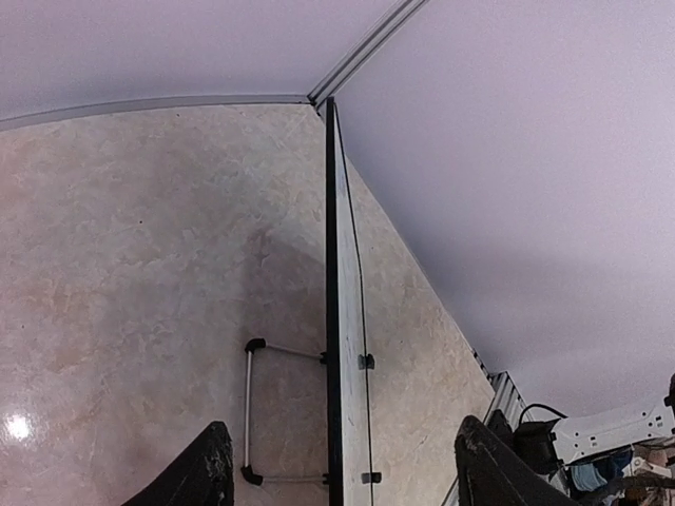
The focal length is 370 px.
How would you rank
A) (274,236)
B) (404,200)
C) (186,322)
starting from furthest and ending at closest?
1. (404,200)
2. (274,236)
3. (186,322)

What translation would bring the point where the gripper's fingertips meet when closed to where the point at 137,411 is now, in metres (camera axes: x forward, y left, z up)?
(0.187, 0.182, -0.091)

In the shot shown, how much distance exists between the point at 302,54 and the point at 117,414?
2.008 ft

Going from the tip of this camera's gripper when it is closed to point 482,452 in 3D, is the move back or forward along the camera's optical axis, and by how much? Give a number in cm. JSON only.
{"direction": "back", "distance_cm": 2.0}

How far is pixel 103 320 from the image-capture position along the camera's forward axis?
29.8 cm

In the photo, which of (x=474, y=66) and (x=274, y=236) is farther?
(x=474, y=66)

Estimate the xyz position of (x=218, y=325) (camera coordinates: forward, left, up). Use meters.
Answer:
(0.380, 0.128, -0.076)

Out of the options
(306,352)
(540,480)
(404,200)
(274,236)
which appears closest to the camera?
(540,480)

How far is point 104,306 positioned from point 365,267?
391 mm

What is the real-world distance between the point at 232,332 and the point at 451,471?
15.69 inches

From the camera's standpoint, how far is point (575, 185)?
54.8 centimetres

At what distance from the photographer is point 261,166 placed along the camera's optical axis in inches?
21.32

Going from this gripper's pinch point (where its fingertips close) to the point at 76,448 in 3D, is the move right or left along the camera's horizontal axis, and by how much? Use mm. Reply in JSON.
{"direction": "left", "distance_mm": 220}

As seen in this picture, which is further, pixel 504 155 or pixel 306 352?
pixel 504 155

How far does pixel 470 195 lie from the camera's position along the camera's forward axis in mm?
668

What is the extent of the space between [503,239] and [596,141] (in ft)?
0.833

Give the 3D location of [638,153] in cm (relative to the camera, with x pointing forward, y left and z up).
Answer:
(46.5, -50.1, 16.8)

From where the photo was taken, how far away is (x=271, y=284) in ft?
1.487

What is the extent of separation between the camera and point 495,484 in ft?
0.216

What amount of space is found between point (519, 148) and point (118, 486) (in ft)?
2.390

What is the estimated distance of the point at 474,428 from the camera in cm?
8.2

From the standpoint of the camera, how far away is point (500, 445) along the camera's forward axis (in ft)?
0.246

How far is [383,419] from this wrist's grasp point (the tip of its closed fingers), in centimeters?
41.1

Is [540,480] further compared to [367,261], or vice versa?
[367,261]

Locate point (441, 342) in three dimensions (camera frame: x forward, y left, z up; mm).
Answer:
(629, -181, -156)

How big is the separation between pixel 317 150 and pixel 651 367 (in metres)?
0.788

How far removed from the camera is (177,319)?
351 mm
